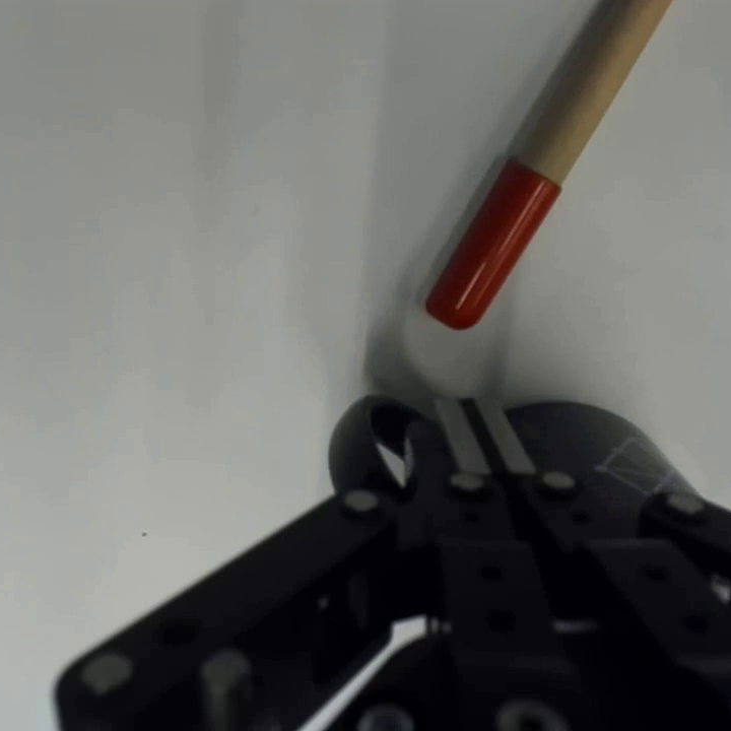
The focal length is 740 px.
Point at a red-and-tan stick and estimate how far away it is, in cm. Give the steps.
Position in the image: (491, 244)
Edge pixels: (525, 142), (570, 170)
Size in the image = √((570 - 525)² + (170 - 142)²) = 53 px
Actual size ≈ 1.4 cm
Distance from the camera = focal length · actual size / size in the image = 740 · 1.4 / 53 = 19.5 cm
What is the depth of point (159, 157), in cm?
22.4
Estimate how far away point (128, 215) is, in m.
0.23
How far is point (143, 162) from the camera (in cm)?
22.5
